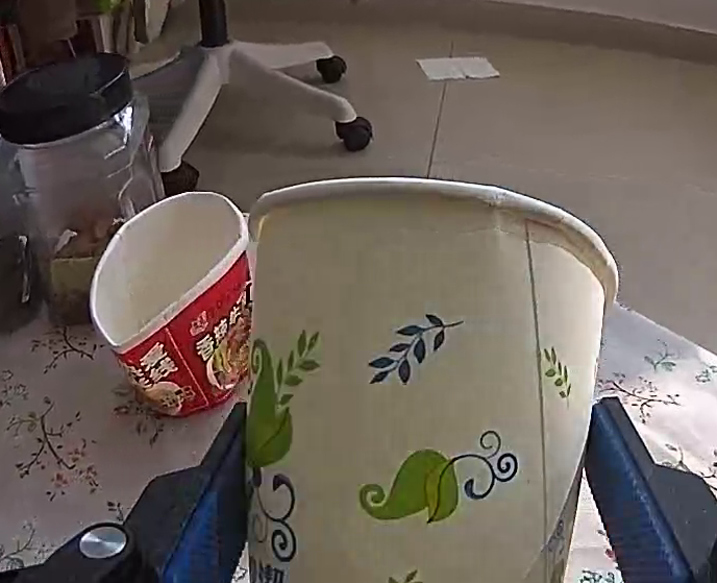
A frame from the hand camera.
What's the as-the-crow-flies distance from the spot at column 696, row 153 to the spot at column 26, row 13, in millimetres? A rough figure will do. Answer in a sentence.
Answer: The 3D distance between the spot at column 696, row 153 and the spot at column 26, row 13 comes to 1265 mm.
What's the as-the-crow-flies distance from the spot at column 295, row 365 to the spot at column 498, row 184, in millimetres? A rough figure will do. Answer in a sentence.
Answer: The 3D distance between the spot at column 295, row 365 and the spot at column 498, row 184 comes to 981 mm.
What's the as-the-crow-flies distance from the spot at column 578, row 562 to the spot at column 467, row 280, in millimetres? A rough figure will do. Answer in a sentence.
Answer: The 3D distance between the spot at column 578, row 562 and the spot at column 467, row 280 comes to 247 mm.
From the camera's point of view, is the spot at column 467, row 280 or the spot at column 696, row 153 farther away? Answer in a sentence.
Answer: Comparing the spot at column 467, row 280 and the spot at column 696, row 153, the more distant object is the spot at column 696, row 153.
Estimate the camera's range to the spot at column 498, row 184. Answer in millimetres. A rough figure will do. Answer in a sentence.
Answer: From the lens, the spot at column 498, row 184 is about 1028 mm away.
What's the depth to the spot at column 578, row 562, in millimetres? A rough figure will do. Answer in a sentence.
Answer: The distance between the lens and the spot at column 578, row 562 is 279 mm.
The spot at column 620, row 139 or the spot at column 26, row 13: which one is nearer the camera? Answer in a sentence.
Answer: The spot at column 620, row 139 and the spot at column 26, row 13 differ in depth, and the closer of them is the spot at column 26, row 13.
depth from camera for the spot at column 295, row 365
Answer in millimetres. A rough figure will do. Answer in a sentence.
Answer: The spot at column 295, row 365 is at a depth of 96 mm.
